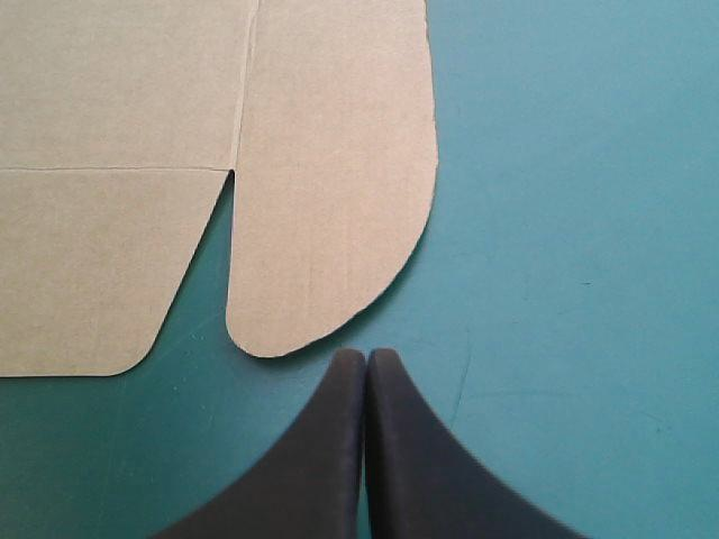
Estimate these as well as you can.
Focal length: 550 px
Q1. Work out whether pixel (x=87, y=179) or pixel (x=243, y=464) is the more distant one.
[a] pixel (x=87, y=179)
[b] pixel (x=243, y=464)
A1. [a] pixel (x=87, y=179)

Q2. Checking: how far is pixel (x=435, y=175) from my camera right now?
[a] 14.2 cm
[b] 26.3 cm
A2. [b] 26.3 cm

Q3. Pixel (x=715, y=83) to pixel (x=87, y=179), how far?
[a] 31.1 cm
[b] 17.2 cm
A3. [a] 31.1 cm

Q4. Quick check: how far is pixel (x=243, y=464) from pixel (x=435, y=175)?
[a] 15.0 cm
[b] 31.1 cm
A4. [a] 15.0 cm

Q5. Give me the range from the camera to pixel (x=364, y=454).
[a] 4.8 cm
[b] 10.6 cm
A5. [b] 10.6 cm

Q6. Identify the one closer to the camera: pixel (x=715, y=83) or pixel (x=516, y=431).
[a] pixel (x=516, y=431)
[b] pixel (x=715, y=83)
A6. [a] pixel (x=516, y=431)

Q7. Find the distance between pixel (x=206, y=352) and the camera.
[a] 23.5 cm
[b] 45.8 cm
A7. [a] 23.5 cm

